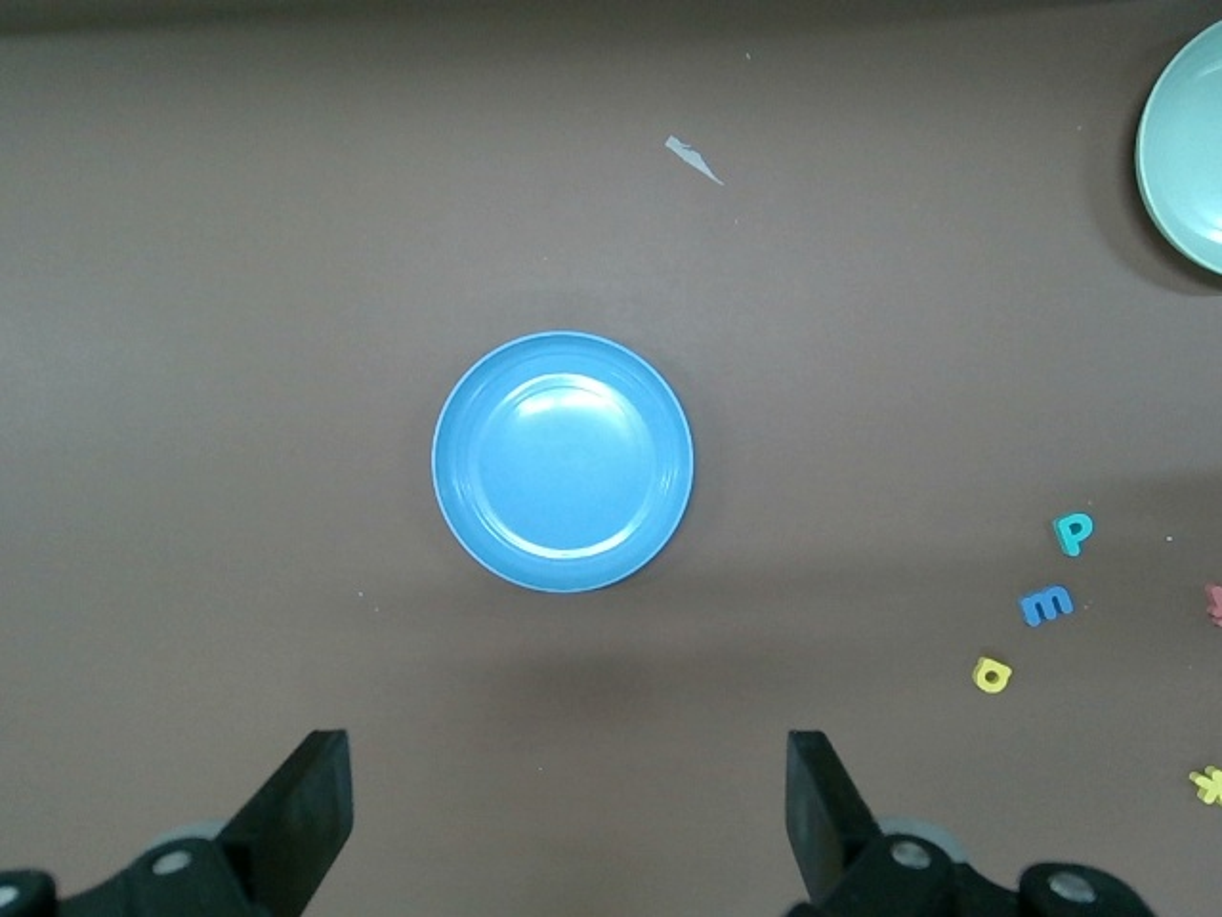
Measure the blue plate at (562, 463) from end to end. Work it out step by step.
Actual size ≈ 19.9 cm
Edges: (563, 331), (563, 593)
Size in pixels = 593 - 331 = 262 px
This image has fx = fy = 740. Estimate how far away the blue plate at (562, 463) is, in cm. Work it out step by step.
Depth = focal length * actual size / size in pixels = 740 * 19.9 / 262 = 56.2 cm
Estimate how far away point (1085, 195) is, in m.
0.561
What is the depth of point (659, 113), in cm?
56.6
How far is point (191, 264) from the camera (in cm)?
58.1
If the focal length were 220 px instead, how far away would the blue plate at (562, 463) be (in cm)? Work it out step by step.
Depth = focal length * actual size / size in pixels = 220 * 19.9 / 262 = 16.7 cm
